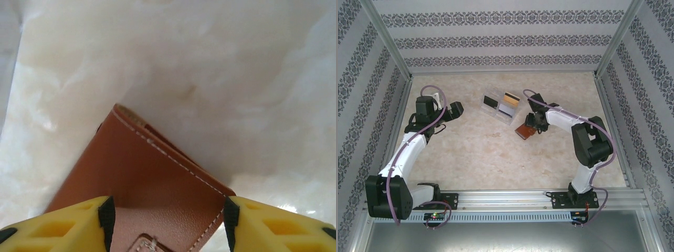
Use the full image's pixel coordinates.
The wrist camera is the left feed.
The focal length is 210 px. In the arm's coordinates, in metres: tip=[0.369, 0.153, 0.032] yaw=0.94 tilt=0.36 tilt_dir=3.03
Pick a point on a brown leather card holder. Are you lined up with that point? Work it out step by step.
Brown leather card holder: at (152, 168)
Spot straight below the gripper: (172, 198)
Error right in the image: about -0.010 m
Error up in the image: about 0.015 m
Image right, in the arm's axes = (cos(yaw), sin(yaw)) = (cos(0.94), sin(0.94)) = (0.590, 0.808)
Image up, in the arm's axes = (-sin(yaw), cos(yaw)) = (-0.808, 0.590)
Move = error right * image right + error up * image up = -0.010 * (0.590, 0.808) + 0.015 * (-0.808, 0.590) = (-0.018, 0.001) m
New position = tip + move = (0.369, 0.153) + (-0.018, 0.001) = (0.351, 0.154) m
Distance to move = sqrt((-0.018)^2 + 0.001^2) = 0.018 m
Lined up (within 0.02 m)? 0.018 < 0.02, so yes
